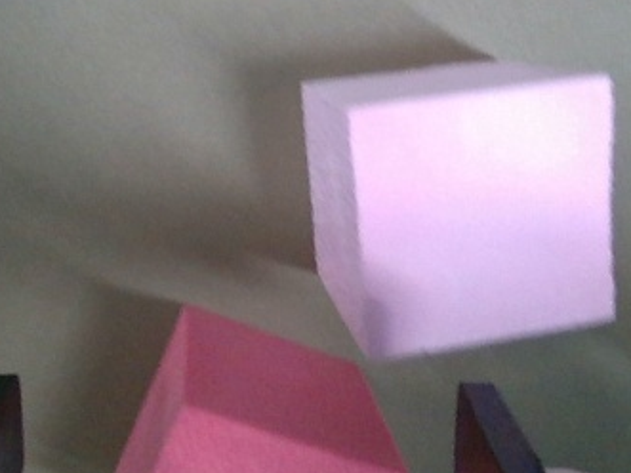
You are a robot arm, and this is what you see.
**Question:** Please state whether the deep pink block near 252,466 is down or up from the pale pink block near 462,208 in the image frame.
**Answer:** Down

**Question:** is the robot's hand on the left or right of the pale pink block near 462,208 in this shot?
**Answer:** Left

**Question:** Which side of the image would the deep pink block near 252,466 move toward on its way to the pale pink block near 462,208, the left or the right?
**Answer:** Right

